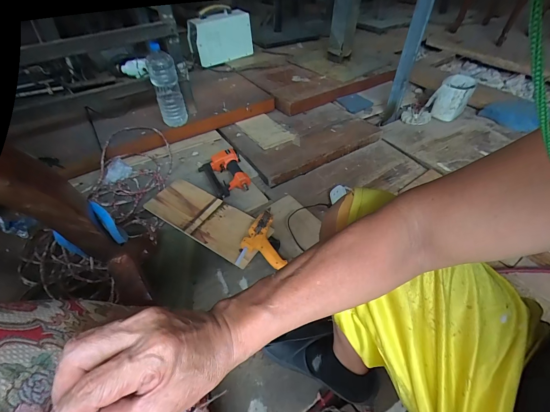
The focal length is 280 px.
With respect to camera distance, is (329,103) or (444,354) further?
(329,103)

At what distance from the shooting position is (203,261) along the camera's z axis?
2.791ft

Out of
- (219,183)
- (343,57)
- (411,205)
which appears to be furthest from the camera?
(343,57)

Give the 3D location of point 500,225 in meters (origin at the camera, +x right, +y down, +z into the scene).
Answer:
(0.167, 0.015, 0.211)

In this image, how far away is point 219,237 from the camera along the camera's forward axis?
875 mm

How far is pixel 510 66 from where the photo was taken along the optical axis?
1.839 metres

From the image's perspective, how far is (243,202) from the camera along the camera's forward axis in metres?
0.989

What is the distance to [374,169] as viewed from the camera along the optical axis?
3.744 feet

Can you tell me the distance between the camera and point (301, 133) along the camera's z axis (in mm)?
1311

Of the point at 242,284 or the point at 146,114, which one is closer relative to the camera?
the point at 242,284

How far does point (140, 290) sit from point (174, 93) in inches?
37.49

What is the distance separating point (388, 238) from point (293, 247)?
608 millimetres

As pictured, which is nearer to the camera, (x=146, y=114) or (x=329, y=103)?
(x=146, y=114)

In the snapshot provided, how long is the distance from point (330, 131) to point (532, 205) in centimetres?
116.0

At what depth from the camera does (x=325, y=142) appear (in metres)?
1.214

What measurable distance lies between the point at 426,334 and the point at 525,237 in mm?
173

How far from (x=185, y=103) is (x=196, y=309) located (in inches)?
38.01

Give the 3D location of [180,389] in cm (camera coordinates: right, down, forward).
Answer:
(-6.8, 13.2, 20.5)

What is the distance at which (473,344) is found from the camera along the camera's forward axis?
0.305 m

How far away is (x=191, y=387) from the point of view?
0.209 metres

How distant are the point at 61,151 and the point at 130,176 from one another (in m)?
0.253

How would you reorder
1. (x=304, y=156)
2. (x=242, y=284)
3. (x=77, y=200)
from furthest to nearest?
(x=304, y=156)
(x=242, y=284)
(x=77, y=200)

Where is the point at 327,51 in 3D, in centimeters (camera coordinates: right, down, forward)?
(33.5, -98.2, 180.7)
